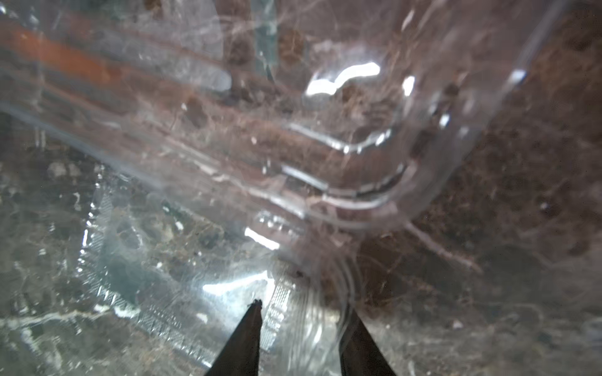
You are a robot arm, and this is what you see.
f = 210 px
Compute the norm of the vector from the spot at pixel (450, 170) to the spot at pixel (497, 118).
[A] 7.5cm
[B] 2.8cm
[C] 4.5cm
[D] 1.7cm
[B] 2.8cm
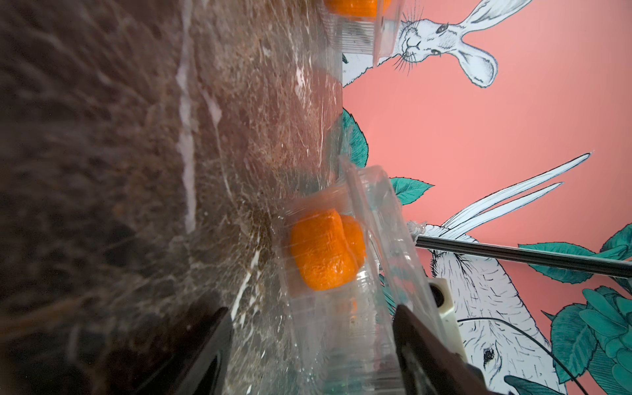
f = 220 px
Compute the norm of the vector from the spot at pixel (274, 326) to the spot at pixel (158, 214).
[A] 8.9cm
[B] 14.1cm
[B] 14.1cm
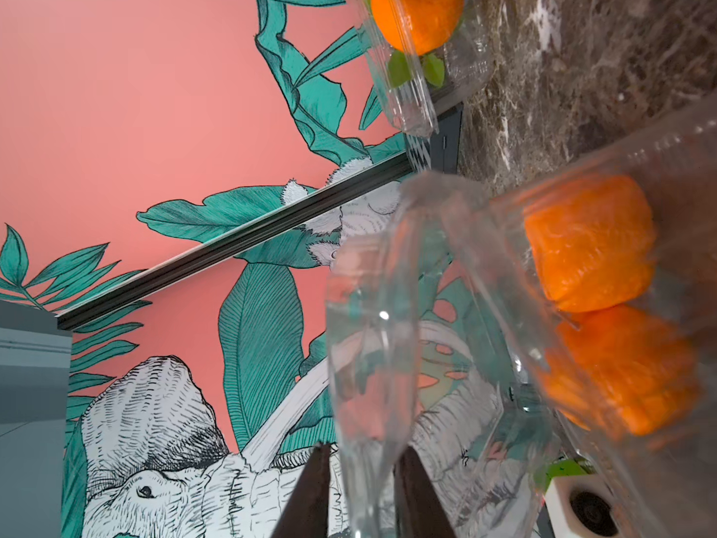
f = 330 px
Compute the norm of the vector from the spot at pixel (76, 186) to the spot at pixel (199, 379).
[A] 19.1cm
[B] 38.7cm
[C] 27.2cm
[B] 38.7cm
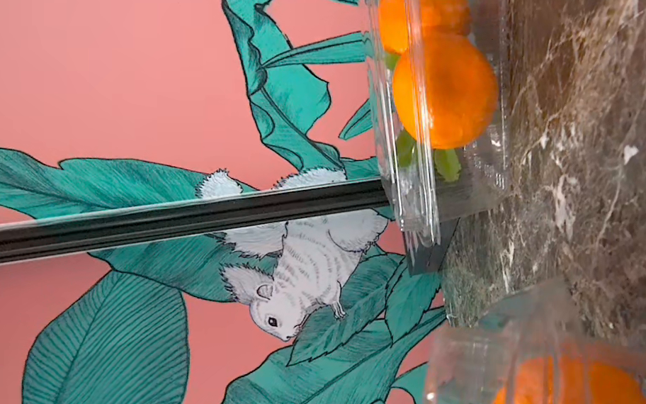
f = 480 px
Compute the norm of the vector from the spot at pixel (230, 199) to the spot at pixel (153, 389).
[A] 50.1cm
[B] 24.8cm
[B] 24.8cm
